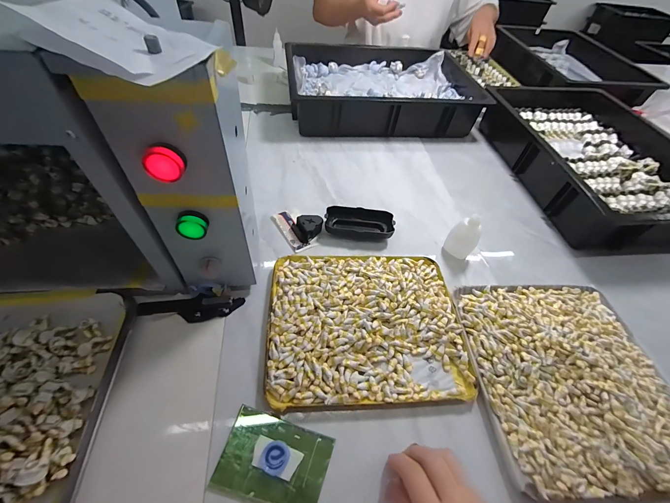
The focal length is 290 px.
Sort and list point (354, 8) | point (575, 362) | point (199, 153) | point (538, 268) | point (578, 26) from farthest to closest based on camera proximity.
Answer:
point (578, 26) → point (354, 8) → point (538, 268) → point (575, 362) → point (199, 153)

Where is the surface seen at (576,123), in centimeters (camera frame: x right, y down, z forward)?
(56.1, -29.7, 66.9)

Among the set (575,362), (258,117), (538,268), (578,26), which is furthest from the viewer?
(578,26)

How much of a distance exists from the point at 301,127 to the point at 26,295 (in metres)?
0.517

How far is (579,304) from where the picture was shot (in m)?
0.404

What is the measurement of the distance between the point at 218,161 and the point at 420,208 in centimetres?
38.5

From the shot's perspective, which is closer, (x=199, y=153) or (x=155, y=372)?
(x=199, y=153)

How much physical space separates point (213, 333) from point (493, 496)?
346 millimetres

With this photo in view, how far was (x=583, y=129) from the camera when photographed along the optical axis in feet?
2.155

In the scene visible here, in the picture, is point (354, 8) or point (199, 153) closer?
point (199, 153)

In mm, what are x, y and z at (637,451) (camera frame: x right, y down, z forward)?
(310, 205, 296)

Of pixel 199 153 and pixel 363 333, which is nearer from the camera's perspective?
pixel 199 153

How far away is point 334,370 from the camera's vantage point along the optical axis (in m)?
0.326

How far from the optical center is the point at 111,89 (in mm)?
191

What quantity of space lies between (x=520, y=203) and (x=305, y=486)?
570 mm

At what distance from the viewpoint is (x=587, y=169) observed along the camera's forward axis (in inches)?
22.14

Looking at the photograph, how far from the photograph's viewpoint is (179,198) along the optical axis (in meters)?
0.262

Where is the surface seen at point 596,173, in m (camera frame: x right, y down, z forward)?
(0.504, -0.151, 0.555)

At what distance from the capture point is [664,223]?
1.393ft

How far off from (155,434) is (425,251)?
1.401 ft

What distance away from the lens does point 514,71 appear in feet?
2.936

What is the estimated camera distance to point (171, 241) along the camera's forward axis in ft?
1.021

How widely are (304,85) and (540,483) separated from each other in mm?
755
